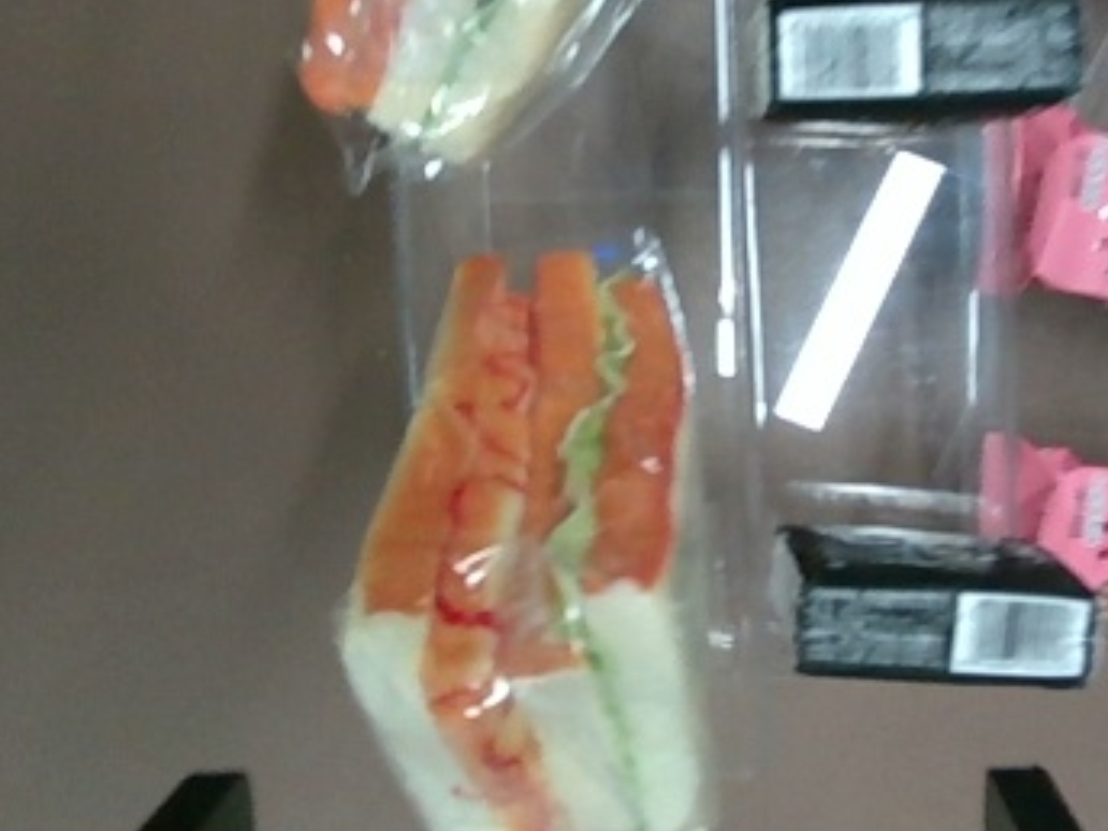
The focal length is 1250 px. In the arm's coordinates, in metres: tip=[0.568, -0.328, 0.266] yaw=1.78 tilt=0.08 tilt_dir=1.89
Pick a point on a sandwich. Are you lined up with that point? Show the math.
Sandwich: at (536, 629)
Where the gripper would land: (630, 687)
Offset right in the image ≈ -0.013 m
Offset up in the image ≈ 0.011 m
Image right, in the arm's axes = (cos(yaw), sin(yaw)) = (cos(1.78), sin(1.78)) = (-0.208, 0.978)
Image up, in the arm's axes = (-sin(yaw), cos(yaw)) = (-0.978, -0.208)
Move = offset right * image right + offset up * image up = -0.013 * (-0.208, 0.978) + 0.011 * (-0.978, -0.208) = (-0.008, -0.015) m
Target = tip + move = (0.568, -0.328) + (-0.008, -0.015) = (0.560, -0.343) m
Distance to move = sqrt((-0.008)^2 + (-0.015)^2) = 0.017 m
Lined up (within 0.02 m)? 0.017 < 0.02, so yes
